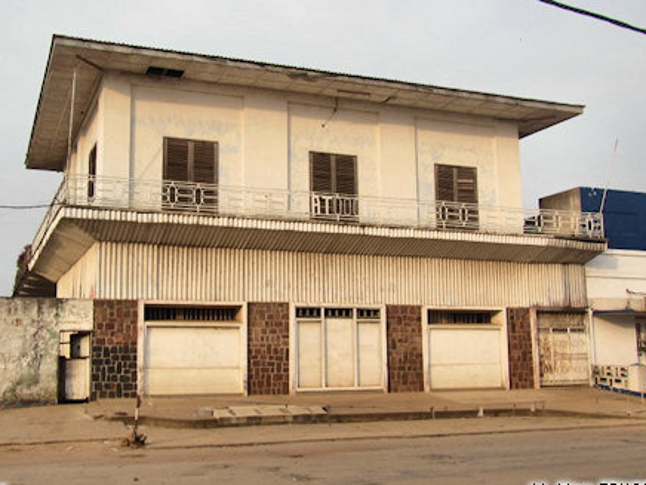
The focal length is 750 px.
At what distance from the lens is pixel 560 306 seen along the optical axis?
22.5 m

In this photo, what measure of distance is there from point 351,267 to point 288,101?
4.78m

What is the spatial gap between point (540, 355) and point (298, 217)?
8327 millimetres

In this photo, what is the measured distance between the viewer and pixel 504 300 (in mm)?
21887

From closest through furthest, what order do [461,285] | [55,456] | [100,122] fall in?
[55,456]
[100,122]
[461,285]

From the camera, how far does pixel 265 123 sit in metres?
19.8

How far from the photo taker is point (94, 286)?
1752 centimetres

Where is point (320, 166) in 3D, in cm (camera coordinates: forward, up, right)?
(2035, 205, -7)

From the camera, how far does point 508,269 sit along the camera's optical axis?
22086 mm

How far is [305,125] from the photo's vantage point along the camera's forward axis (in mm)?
20388

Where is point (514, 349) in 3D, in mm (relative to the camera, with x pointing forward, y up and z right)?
(21795, -3046, 5463)

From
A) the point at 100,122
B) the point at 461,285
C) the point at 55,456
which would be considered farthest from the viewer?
the point at 461,285

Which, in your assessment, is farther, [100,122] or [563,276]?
[563,276]

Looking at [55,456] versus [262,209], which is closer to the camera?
[55,456]

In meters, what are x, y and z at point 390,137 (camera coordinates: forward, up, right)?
(21.20, 2.96, 1.88)

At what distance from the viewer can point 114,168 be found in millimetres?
17957

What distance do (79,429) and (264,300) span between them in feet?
21.6

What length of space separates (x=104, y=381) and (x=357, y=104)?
1010 centimetres

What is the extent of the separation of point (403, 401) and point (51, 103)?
40.7 feet

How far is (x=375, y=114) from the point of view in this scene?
21235 mm

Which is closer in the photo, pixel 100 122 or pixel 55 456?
pixel 55 456

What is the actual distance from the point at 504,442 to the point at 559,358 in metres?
10.2

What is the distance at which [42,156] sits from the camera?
2554cm
